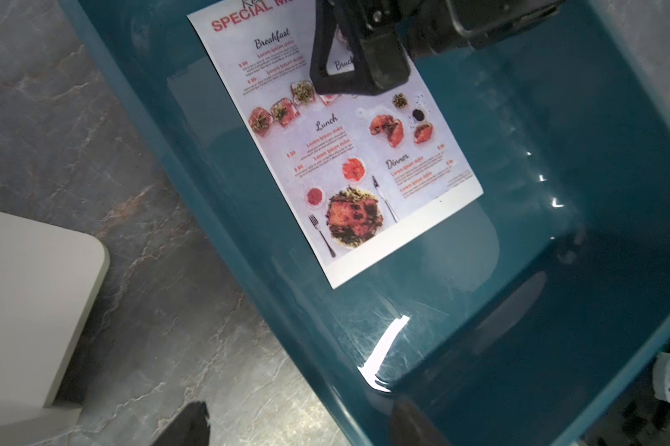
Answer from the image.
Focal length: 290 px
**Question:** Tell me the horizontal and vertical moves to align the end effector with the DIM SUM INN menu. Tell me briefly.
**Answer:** Approximately 5.5cm to the right and 4.6cm up.

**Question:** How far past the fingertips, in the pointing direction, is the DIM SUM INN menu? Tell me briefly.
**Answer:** Close to 15.4cm.

